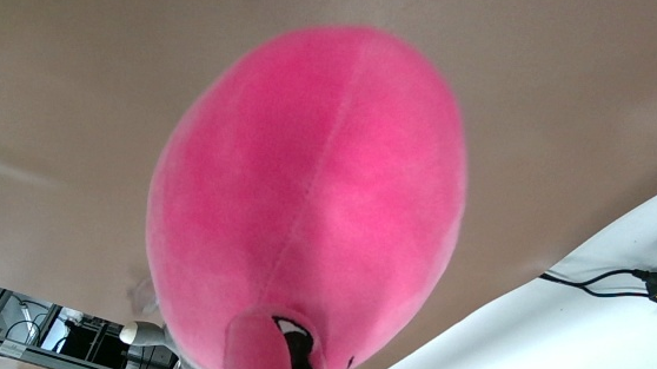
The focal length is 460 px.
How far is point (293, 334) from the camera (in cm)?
14.5
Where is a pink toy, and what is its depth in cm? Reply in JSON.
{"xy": [307, 193], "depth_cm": 16.6}
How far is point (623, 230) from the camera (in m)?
0.65
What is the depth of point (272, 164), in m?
0.17
